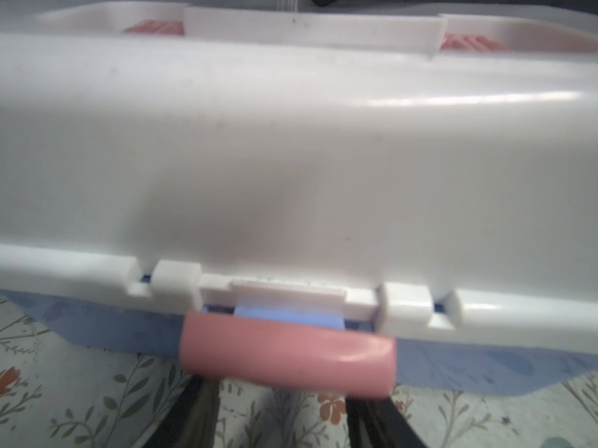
The camera is separated from the surface at (465, 350) by 9.3 cm.
Measured from the camera, the closer of the surface at (140, 178) and the surface at (450, 416) is the surface at (140, 178).
The real-world distance between the surface at (465, 350) and the pink latch located at (287, 360) is approximately 7.3 cm.
Looking through the camera, the pink latch located at (287, 360) is about 5.7 cm away.
The depth of the surface at (18, 283) is 6.9 cm.
In camera coordinates, the surface at (142, 230) has a depth of 6.1 cm.
A straight line from the surface at (18, 283) to the surface at (142, 230) would be 4.7 cm long.
